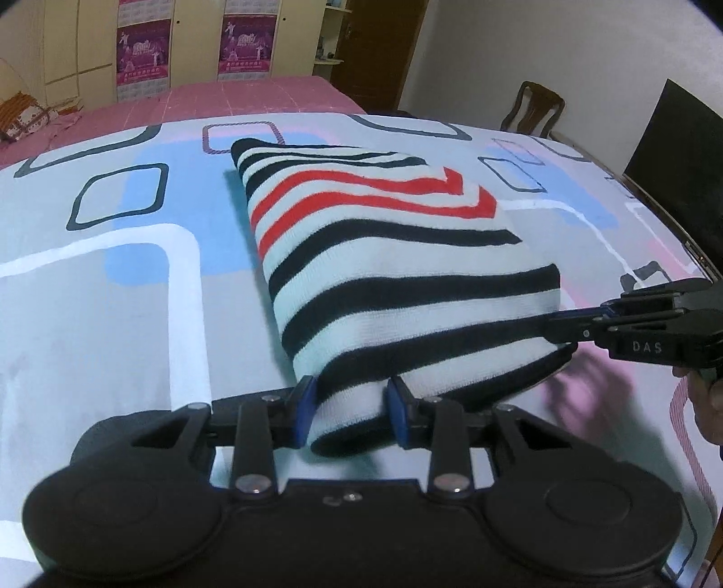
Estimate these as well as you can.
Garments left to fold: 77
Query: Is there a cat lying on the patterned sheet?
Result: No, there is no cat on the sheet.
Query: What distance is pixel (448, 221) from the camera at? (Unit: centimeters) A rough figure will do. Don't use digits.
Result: twenty-five centimetres
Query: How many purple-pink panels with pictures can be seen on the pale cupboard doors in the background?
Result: Two panels
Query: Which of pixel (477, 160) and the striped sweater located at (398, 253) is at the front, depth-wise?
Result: the striped sweater located at (398, 253)
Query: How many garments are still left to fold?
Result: 77 garments
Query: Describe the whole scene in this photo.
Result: A folded knit garment with black, white and red stripes lies on a patterned sheet, with black gripper parts reaching toward it from the bottom and the right. Behind it are a pink-covered surface, pale cupboard doors, a brown door and a wooden chair.
